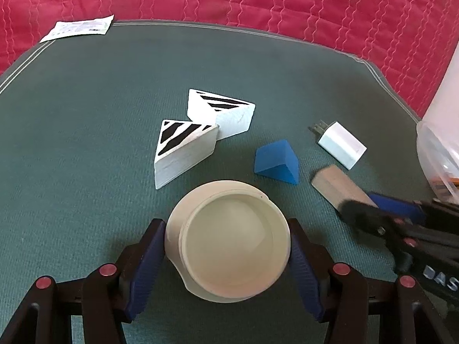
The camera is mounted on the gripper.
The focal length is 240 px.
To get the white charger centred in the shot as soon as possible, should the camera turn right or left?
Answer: right
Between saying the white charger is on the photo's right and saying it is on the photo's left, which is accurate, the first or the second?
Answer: the first
